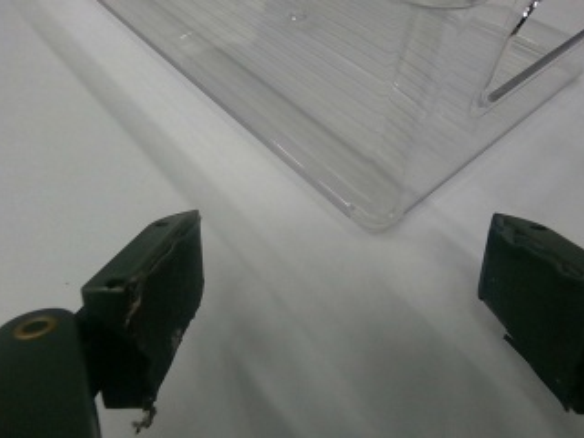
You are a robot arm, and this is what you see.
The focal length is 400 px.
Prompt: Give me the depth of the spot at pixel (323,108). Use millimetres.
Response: roughly 173 mm

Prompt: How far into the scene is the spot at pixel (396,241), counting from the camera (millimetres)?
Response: roughly 133 mm

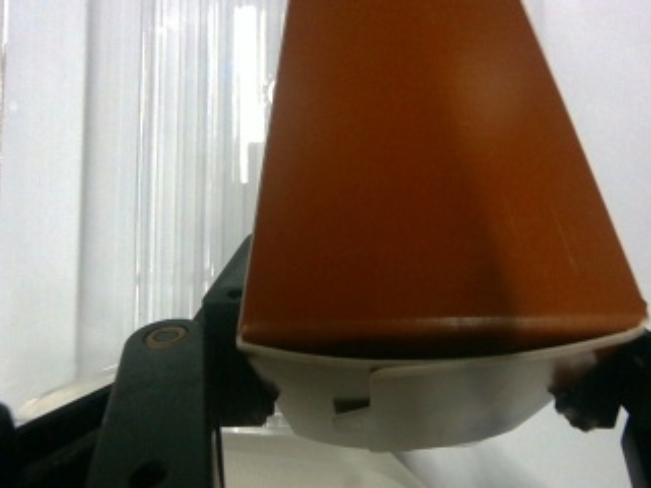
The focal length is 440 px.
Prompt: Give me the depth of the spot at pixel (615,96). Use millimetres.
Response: roughly 178 mm

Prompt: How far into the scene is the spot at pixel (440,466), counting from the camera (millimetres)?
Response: roughly 186 mm

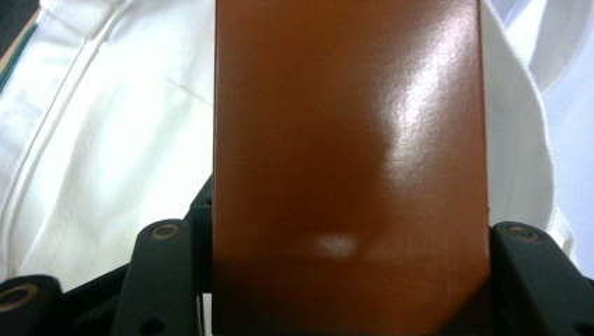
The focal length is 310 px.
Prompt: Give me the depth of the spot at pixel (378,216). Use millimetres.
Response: roughly 69 mm

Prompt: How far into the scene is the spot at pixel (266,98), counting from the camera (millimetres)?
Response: roughly 71 mm

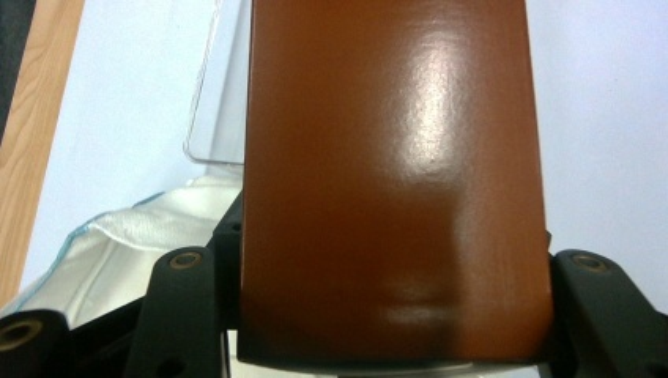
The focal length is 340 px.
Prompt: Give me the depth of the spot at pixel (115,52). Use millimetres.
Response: roughly 305 mm

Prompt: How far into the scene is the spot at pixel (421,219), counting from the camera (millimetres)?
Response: roughly 70 mm

